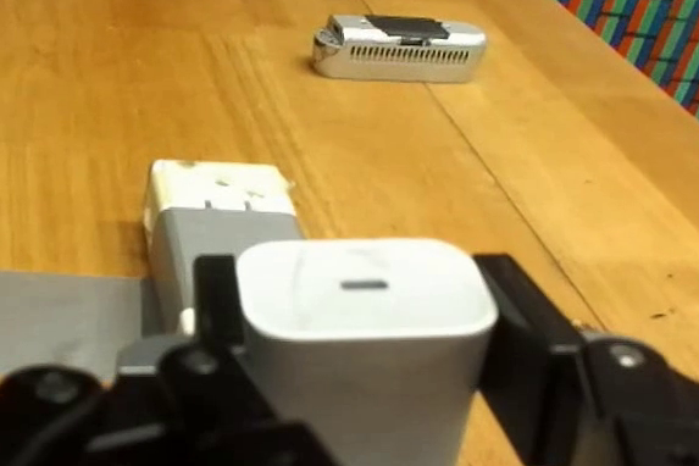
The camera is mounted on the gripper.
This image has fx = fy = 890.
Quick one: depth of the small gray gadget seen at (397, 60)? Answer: 43.4 centimeters
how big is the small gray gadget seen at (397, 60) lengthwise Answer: 8.7 centimeters
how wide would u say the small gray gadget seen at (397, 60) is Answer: 3.0 centimeters
